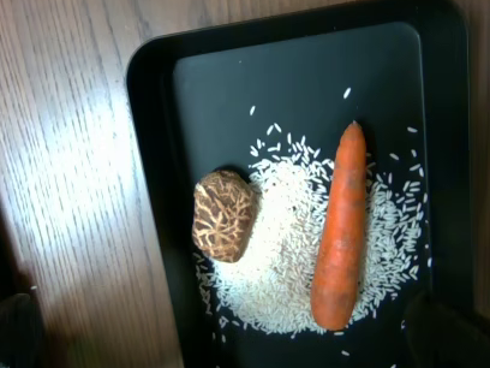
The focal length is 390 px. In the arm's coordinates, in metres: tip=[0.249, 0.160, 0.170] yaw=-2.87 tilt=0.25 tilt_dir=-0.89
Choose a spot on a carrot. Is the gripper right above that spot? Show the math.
Carrot: at (336, 268)
Going straight down, the gripper lands at: (249, 167)
Error right in the picture: about 0.058 m
Error up in the picture: about -0.059 m
Picture right, in the arm's axes = (cos(yaw), sin(yaw)) = (cos(-2.87), sin(-2.87)) = (-0.963, -0.268)
Picture up, in the arm's axes = (-sin(yaw), cos(yaw)) = (0.268, -0.963)
Move = error right * picture right + error up * picture up = 0.058 * (-0.963, -0.268) + (-0.059) * (0.268, -0.963) = (-0.072, 0.041) m
Target = tip + move = (0.249, 0.160) + (-0.072, 0.041) = (0.177, 0.201) m
Distance to move = sqrt((-0.072)^2 + 0.041^2) = 0.083 m
Lined up (within 0.02 m)? 0.083 >= 0.02, so no
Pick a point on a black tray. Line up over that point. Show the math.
Black tray: at (380, 46)
Going straight down, the gripper lands at: (249, 167)
Error right in the picture: about 0.078 m
Error up in the picture: about 0.079 m
Picture right, in the arm's axes = (cos(yaw), sin(yaw)) = (cos(-2.87), sin(-2.87)) = (-0.963, -0.268)
Picture up, in the arm's axes = (-sin(yaw), cos(yaw)) = (0.268, -0.963)
Move = error right * picture right + error up * picture up = 0.078 * (-0.963, -0.268) + 0.079 * (0.268, -0.963) = (-0.054, -0.097) m
Target = tip + move = (0.249, 0.160) + (-0.054, -0.097) = (0.195, 0.063) m
Distance to move = sqrt((-0.054)^2 + (-0.097)^2) = 0.111 m
Lined up before moving (within 0.02 m)? 0.111 >= 0.02, so no
